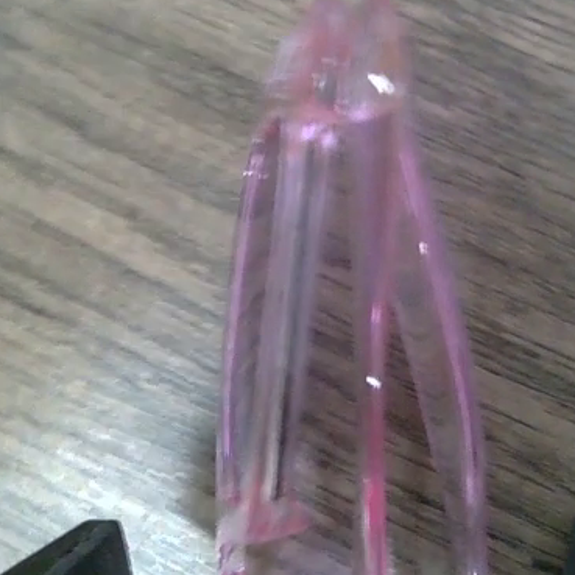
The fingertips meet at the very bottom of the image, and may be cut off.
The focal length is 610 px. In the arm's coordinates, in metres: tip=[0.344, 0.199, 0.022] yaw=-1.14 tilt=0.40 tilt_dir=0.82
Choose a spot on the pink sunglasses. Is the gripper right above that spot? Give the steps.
Pink sunglasses: pixel (374, 413)
Where the gripper would land: (355, 531)
Gap right in the picture ~ 0.003 m
Gap up in the picture ~ 0.021 m
Picture right, in the arm's axes = (cos(yaw), sin(yaw)) = (cos(-1.14), sin(-1.14)) = (0.418, -0.909)
Picture up, in the arm's axes = (-sin(yaw), cos(yaw)) = (0.909, 0.418)
Move = gap right * picture right + gap up * picture up = 0.003 * (0.418, -0.909) + 0.021 * (0.909, 0.418) = (0.020, 0.006) m
New position = tip + move = (0.344, 0.199) + (0.020, 0.006) = (0.364, 0.205) m
Length of the move = sqrt(0.020**2 + 0.006**2) = 0.021 m
Lined up (within 0.02 m)? 0.021 >= 0.02, so no
